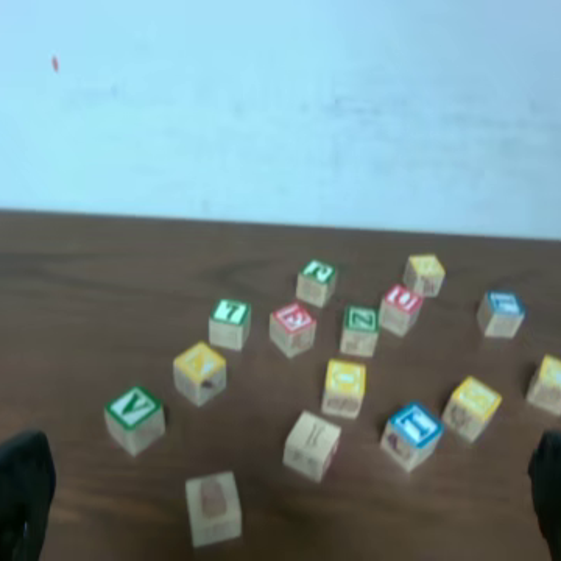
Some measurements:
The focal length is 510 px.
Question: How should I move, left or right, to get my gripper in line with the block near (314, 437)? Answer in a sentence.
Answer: With the gripper as reference, the block near (314, 437) sits to the right.

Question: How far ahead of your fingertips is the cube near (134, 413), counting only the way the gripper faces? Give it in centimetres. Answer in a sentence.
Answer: The approach depth from the fingertips to the cube near (134, 413) is about 20.6 centimetres.

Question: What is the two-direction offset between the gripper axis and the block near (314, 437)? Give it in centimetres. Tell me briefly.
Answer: Go 1.8 centimetres to the right and 18.0 centimetres down.

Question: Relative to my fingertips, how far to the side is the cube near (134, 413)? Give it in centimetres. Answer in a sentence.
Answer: To line the gripper up with the cube near (134, 413), it needs to move 10.7 centimetres to the left.

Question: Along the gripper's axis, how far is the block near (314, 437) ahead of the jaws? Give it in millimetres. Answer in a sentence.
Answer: In the gripper's forward direction, the gap from the tips to the block near (314, 437) measures 197 millimetres.

